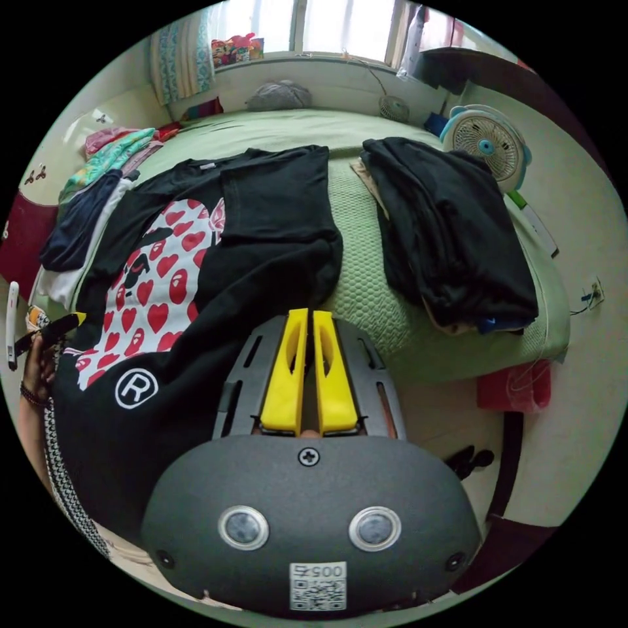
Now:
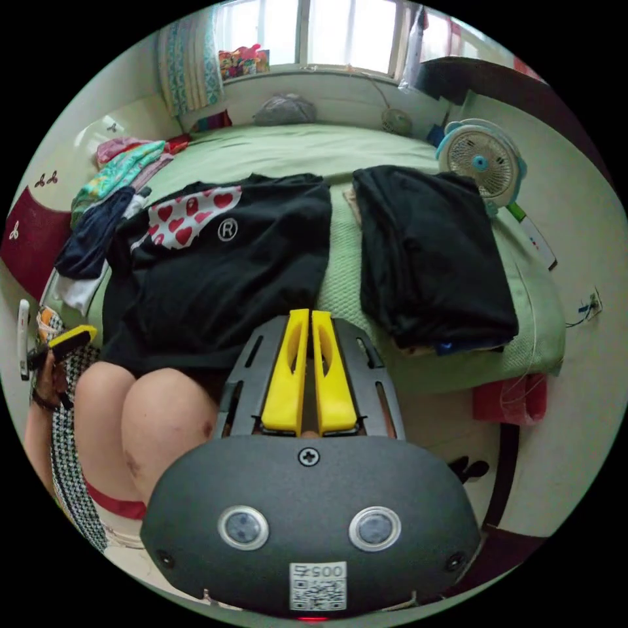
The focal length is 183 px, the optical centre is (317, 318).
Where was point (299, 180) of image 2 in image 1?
[302, 152]
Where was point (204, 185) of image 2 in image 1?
[196, 162]
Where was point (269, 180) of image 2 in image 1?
[267, 154]
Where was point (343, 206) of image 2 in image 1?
[353, 177]
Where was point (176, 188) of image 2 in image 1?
[166, 168]
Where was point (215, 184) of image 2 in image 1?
[208, 160]
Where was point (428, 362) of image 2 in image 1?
[457, 344]
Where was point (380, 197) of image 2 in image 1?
[399, 164]
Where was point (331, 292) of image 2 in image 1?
[352, 263]
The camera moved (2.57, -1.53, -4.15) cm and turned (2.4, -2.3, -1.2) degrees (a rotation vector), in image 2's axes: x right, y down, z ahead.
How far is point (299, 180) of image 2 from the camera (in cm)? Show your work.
Match in image 1: (302, 152)
Lens distortion: too large to triangulate
Estimated depth ≈ 30.9 cm
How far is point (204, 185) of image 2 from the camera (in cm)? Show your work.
Match in image 1: (196, 162)
Lens distortion: too large to triangulate
Estimated depth ≈ 33.9 cm
